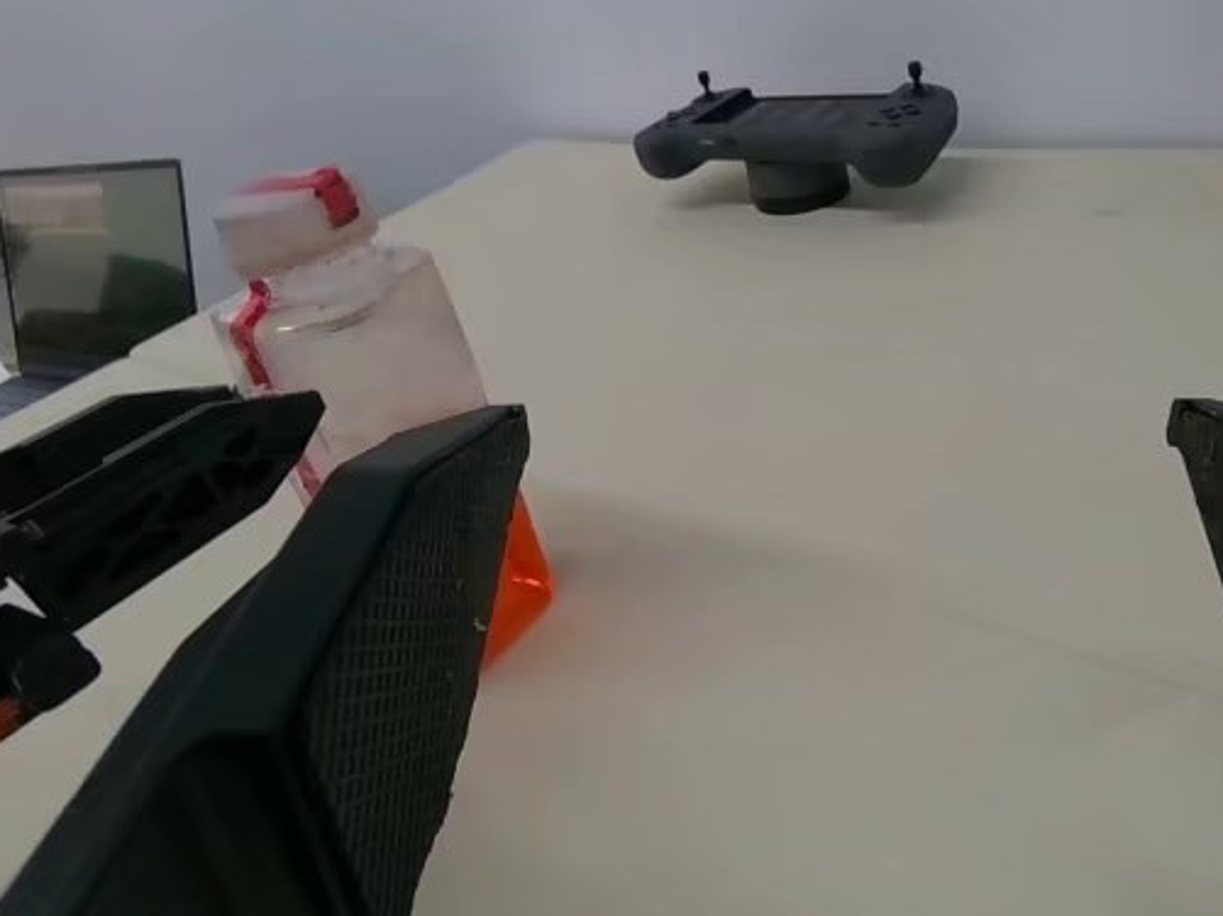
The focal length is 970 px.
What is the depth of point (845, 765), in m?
0.245
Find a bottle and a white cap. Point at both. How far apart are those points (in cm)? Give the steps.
Bottle: at (345, 313), depth: about 24.1 cm
White cap: at (286, 221), depth: about 23.4 cm
Offset in the image plane: about 2.5 cm
Depth offset = 24.1 - 23.4 = 0.7 cm
Distance = sqrt(offset in the image plane^2 + depth offset^2) = sqrt(2.5^2 + 0.7^2) = 2.6 cm
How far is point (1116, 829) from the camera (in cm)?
21.4
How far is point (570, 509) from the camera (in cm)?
36.8
